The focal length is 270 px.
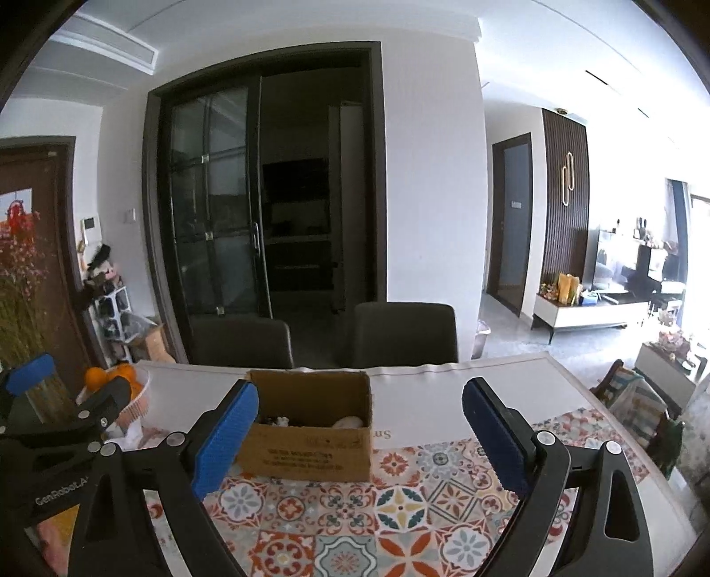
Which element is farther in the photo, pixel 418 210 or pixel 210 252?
pixel 210 252

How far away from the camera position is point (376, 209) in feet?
4.580

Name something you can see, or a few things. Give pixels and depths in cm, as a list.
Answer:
- box [310,449]: 36.7 cm

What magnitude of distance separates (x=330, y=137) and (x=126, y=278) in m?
1.731

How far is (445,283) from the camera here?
154.4cm

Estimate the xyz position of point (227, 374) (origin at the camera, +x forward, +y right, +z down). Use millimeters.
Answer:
(719, -386, 202)

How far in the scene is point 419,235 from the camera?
4.711 feet

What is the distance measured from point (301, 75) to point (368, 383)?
2188 mm

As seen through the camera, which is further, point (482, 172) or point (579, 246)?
point (579, 246)

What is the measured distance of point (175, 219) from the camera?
145.6cm

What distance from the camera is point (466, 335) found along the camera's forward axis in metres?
1.683

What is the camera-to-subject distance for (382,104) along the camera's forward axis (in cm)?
117.0

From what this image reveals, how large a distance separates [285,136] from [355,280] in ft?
5.490

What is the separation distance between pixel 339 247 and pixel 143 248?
135.9 cm

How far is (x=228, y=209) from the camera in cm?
146.1

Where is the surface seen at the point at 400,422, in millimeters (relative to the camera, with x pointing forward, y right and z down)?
(556, 89, 254)

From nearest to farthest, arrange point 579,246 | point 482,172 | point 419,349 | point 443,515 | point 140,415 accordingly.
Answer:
point 443,515 < point 140,415 < point 419,349 < point 482,172 < point 579,246

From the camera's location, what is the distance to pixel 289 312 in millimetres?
2988
